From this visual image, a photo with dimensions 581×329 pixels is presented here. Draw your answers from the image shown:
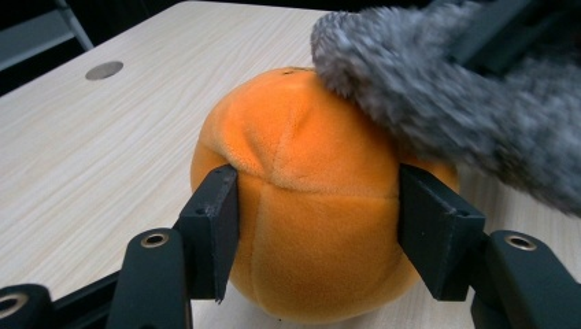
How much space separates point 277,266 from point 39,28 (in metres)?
2.152

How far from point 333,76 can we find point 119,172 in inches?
9.33

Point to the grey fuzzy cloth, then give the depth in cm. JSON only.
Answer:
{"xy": [454, 103], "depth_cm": 9.3}

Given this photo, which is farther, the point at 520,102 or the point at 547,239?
the point at 547,239

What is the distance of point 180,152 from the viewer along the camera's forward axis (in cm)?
26.8

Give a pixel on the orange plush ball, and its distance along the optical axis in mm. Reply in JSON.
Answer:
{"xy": [308, 206], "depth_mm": 83}

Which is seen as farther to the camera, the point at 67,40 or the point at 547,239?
the point at 67,40

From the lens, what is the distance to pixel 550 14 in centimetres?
9.5

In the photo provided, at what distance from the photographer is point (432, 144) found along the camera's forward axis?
0.093m

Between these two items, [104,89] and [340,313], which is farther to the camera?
[104,89]

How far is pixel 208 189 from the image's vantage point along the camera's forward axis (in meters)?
0.079

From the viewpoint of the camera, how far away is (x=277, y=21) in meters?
0.444

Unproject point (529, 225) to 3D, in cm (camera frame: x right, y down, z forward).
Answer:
(15.0, 3.8, 18.5)

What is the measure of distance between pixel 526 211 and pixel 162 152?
28.4 centimetres

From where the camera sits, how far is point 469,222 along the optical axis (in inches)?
2.59

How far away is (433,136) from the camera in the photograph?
0.096 m

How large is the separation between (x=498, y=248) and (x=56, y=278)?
246mm

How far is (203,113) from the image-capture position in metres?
0.305

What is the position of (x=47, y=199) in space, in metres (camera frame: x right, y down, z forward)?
(-0.203, 0.029, 0.246)
